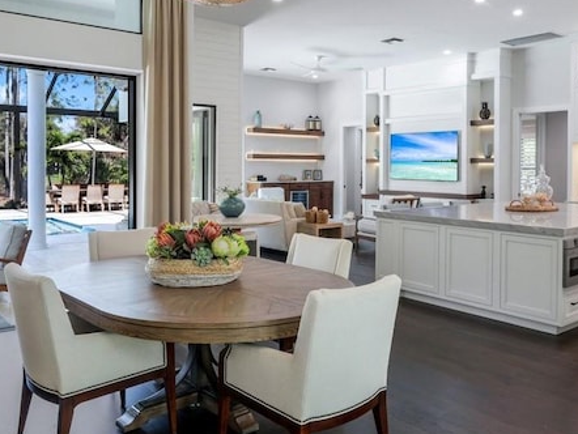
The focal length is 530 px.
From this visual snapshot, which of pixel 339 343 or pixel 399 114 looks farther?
pixel 399 114

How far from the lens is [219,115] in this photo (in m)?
6.79

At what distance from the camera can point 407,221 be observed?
4972 mm

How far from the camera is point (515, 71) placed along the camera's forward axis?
8551 mm

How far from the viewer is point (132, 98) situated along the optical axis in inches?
200

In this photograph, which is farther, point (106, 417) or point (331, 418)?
point (106, 417)

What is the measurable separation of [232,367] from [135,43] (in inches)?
144

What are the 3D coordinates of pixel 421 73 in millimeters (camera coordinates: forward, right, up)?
(9514, 2438, 2630)

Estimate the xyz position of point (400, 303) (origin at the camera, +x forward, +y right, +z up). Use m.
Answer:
(4.95, 1.04, -0.80)

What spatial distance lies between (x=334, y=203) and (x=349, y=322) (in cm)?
975

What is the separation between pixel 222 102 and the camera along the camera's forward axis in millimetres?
6828

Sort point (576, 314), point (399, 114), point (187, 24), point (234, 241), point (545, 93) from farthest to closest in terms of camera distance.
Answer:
1. point (399, 114)
2. point (545, 93)
3. point (187, 24)
4. point (576, 314)
5. point (234, 241)

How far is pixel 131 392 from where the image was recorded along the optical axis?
10.2ft

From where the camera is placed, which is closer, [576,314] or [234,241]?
[234,241]

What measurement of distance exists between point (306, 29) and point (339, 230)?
2.88 meters

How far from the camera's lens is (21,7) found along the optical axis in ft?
14.1

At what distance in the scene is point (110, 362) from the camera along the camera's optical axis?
233 cm

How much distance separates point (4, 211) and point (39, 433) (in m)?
5.69

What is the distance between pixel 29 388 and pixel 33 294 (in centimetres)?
57

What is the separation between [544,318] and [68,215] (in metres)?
7.37

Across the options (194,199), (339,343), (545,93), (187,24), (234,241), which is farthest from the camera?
(545,93)

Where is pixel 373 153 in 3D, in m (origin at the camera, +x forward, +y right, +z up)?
(10.90, 1.75, 1.32)

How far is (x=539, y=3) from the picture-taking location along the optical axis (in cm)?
597
